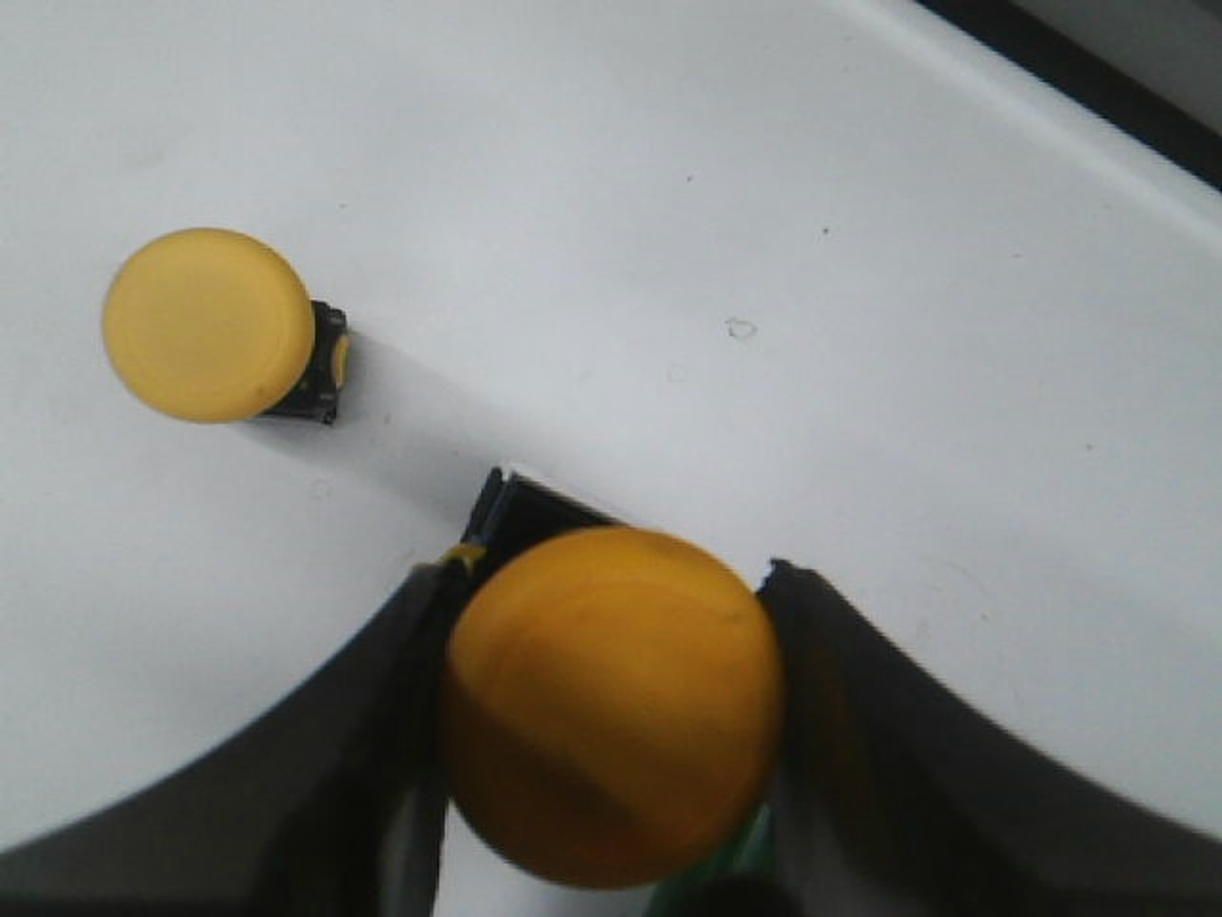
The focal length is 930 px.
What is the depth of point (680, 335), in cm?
27.3
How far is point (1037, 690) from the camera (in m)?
0.282
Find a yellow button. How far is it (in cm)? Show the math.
Pixel: (210, 316)
Opposite edges: (209, 230), (209, 421)
Apparent size = 421 - 230 = 191 px
Real size ≈ 3.7 cm
Distance from the camera = focal length * real size / apparent size = 930 * 3.7 / 191 = 18.0 cm
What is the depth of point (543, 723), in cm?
10.3
